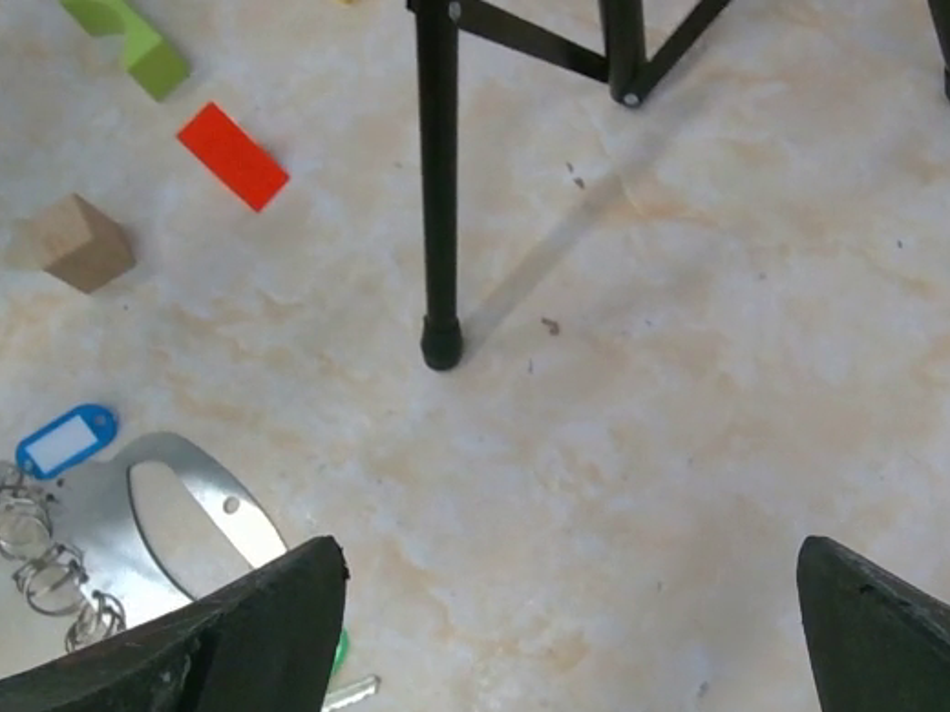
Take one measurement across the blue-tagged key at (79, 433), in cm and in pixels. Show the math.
Actual span ≈ 5.1 cm
Edges: (23, 468), (114, 413)
Span in pixels = √((114 - 23)² + (468 - 413)²) = 106 px
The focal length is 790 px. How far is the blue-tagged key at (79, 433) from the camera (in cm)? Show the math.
Depth = focal length · actual span / span in pixels = 790 · 5.1 / 106 = 38.0 cm
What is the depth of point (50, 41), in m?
0.443
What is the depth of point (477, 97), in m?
0.399
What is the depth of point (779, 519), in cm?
33.0
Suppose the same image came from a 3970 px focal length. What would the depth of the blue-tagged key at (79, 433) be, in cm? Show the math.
Depth = focal length · actual span / span in pixels = 3970 · 5.1 / 106 = 191.0 cm
